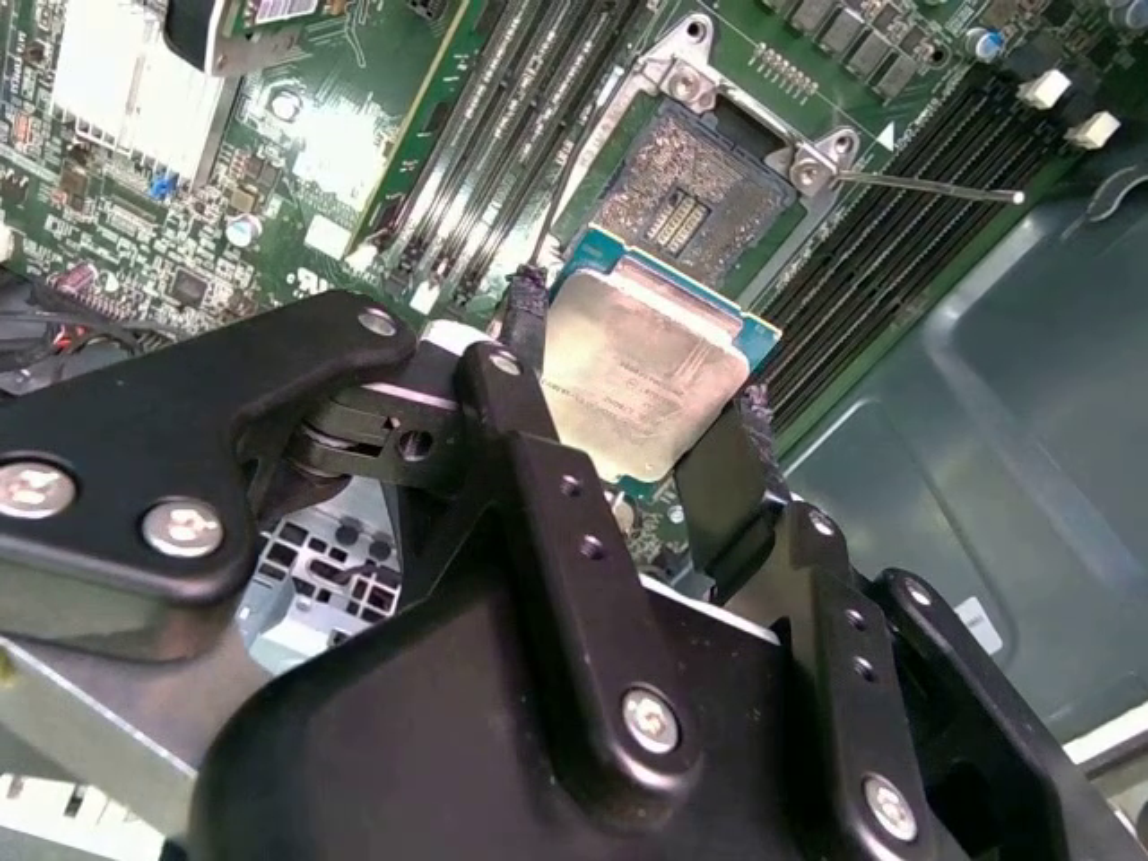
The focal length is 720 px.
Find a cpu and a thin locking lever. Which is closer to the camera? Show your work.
Cpu: pixel (655, 377), depth: about 14.5 cm
Thin locking lever: pixel (933, 185), depth: about 20.4 cm
Depths: 14.5 < 20.4
Closer to the camera: cpu
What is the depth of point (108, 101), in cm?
21.1
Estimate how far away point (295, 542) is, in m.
0.316
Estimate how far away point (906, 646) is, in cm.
10.6
